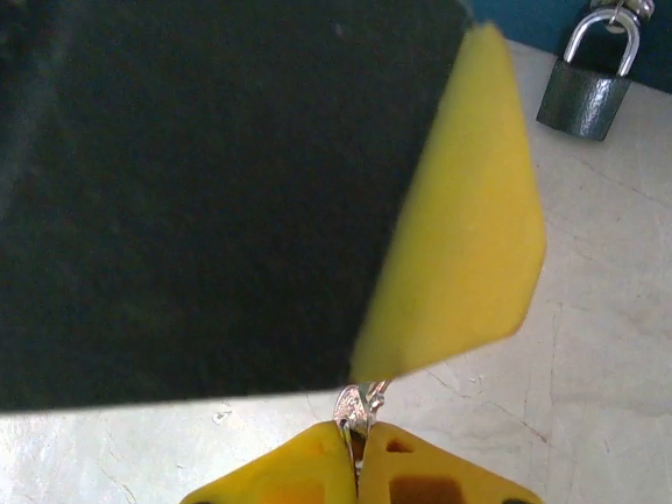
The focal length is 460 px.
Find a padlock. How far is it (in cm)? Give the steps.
Pixel: (581, 101)
Opposite edges: (561, 58), (629, 83)
Span in pixels = sqrt((629 - 561)^2 + (83 - 58)^2) = 72 px
Actual span: about 2.9 cm
Depth = focal length * actual span / span in pixels = 460 * 2.9 / 72 = 18.5 cm
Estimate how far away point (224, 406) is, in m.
0.246
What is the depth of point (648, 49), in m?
0.188
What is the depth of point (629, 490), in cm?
17.7
